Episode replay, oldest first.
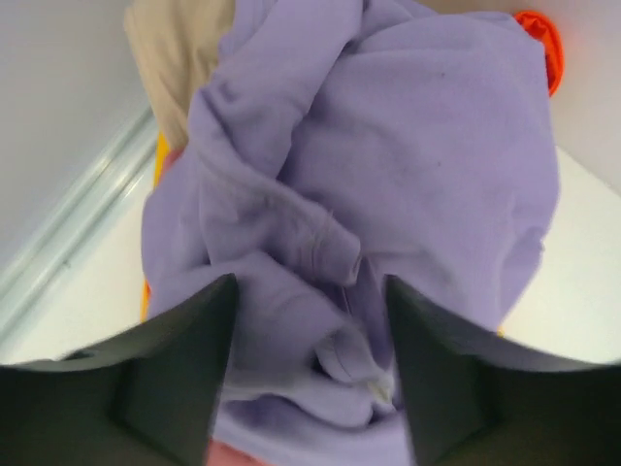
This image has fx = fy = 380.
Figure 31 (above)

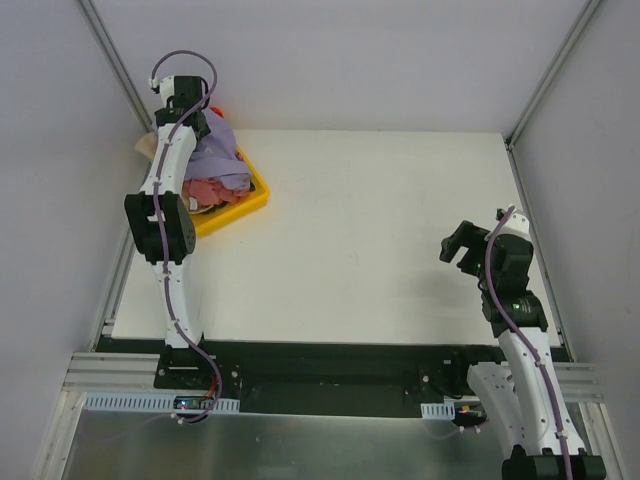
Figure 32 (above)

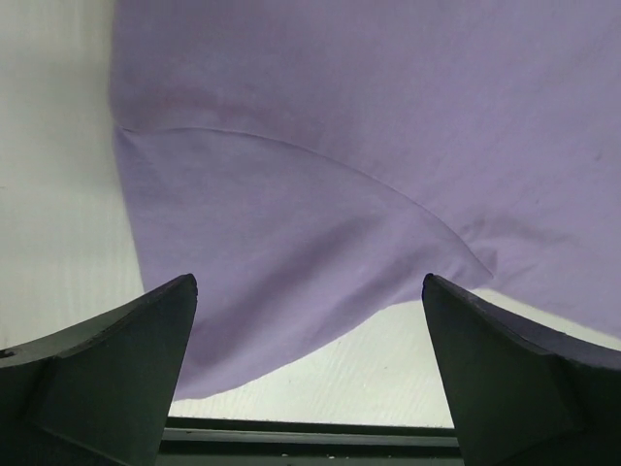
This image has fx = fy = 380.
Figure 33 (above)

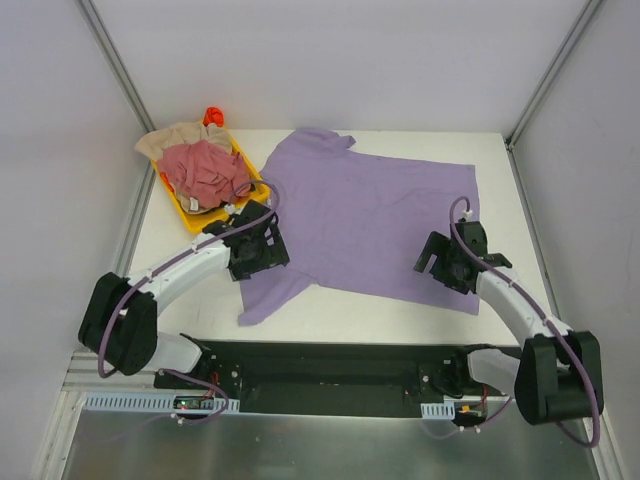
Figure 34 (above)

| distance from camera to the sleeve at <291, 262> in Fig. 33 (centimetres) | 21.4 |
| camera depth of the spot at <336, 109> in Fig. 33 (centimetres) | 17.7 |
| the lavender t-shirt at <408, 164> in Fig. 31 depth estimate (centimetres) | 17.0 |
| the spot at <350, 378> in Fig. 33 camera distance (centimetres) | 27.2 |
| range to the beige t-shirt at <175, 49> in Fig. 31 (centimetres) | 24.7 |
